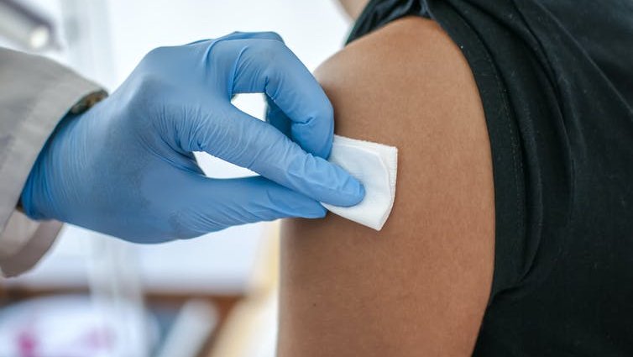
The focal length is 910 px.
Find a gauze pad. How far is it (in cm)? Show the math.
Location: (371, 177)
Edges: (360, 140), (376, 229)
Apparent size = √((376 - 360)² + (229 - 140)²) = 90 px
Real size ≈ 4.2 cm
Distance = focal length · real size / apparent size = 910 · 4.2 / 90 = 42.5 cm
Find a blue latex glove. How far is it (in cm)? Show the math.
Location: (178, 121)
Edges: (24, 186), (332, 116)
Apparent size = √((332 - 24)² + (186 - 116)²) = 316 px
Real size ≈ 16.8 cm
Distance = focal length · real size / apparent size = 910 · 16.8 / 316 = 48.4 cm
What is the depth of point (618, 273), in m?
0.418
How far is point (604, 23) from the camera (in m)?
0.430
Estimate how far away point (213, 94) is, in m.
0.478
